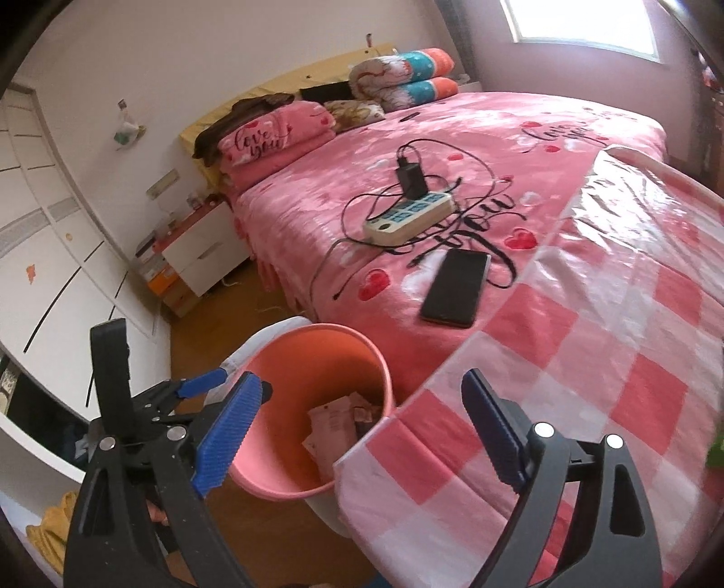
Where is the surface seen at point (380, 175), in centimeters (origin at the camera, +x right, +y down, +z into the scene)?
(4.6, -35.5, 74.0)

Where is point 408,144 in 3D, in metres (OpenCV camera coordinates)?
(0.153, -0.538, 0.851)

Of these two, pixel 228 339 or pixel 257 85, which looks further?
pixel 257 85

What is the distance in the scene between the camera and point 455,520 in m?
0.111

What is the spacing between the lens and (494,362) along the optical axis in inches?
6.57

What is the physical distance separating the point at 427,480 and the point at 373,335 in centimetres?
23.4

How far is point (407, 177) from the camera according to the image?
48.7cm

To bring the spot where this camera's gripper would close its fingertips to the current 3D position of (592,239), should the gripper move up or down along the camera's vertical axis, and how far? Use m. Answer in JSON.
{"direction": "up", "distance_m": 0.092}

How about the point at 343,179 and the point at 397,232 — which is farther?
the point at 343,179

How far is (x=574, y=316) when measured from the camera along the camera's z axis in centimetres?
15.9

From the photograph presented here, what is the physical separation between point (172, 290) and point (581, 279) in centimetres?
191.2

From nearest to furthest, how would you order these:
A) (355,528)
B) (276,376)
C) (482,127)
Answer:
(355,528)
(276,376)
(482,127)

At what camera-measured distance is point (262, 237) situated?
861 millimetres

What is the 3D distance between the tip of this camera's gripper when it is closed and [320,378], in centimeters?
28.5

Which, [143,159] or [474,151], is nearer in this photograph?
[474,151]

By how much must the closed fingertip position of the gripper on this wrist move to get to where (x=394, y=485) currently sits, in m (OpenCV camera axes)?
(0.017, 0.073, 0.009)

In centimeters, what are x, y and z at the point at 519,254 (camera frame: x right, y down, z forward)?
(21.9, -6.4, 34.8)

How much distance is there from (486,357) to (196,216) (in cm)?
181.5

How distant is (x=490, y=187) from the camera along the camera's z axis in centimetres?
49.2

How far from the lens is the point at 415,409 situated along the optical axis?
16.7 centimetres

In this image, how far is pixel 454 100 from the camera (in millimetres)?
1362

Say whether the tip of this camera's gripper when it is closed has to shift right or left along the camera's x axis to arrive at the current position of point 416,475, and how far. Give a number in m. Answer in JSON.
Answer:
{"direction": "right", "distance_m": 0.029}

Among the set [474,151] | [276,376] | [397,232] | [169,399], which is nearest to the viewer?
[169,399]

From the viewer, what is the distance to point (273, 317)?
123.4cm

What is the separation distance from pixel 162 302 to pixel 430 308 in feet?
6.669

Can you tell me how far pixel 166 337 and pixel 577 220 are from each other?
6.369ft

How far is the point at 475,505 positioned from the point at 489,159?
2.318 ft
